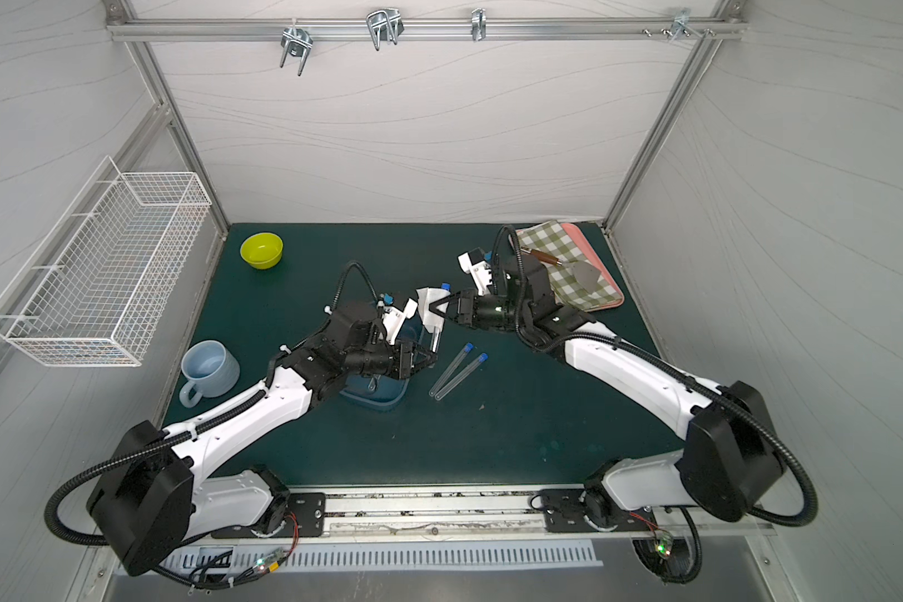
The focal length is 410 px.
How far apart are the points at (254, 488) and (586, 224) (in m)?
1.130
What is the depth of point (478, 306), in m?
0.712
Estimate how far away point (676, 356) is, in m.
0.997
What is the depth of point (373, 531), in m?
0.739
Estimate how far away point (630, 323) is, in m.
1.033
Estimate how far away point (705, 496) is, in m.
0.452
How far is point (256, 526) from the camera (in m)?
0.635
